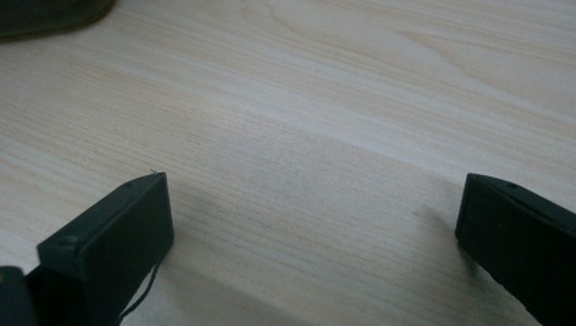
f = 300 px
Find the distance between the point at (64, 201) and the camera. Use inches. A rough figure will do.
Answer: The camera is 4 inches from the point at (64, 201).
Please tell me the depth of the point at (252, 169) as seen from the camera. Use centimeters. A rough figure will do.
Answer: Roughly 11 centimeters from the viewpoint.
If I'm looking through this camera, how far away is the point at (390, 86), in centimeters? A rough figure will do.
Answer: 13 centimeters.
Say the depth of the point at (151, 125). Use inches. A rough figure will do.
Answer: Its depth is about 5 inches.
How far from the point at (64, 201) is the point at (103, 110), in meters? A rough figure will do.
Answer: approx 0.04 meters
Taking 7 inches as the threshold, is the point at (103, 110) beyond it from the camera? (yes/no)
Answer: no
